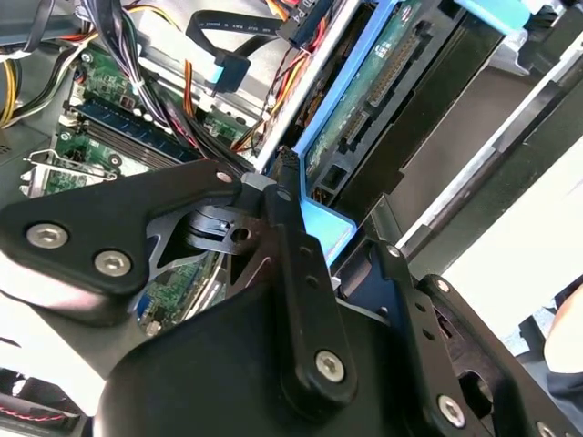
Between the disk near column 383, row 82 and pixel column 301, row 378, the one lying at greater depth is the disk near column 383, row 82.
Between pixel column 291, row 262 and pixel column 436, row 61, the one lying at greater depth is pixel column 436, row 61.
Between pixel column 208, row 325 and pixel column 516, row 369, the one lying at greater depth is pixel column 516, row 369.
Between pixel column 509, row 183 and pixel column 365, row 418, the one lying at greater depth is pixel column 509, row 183.
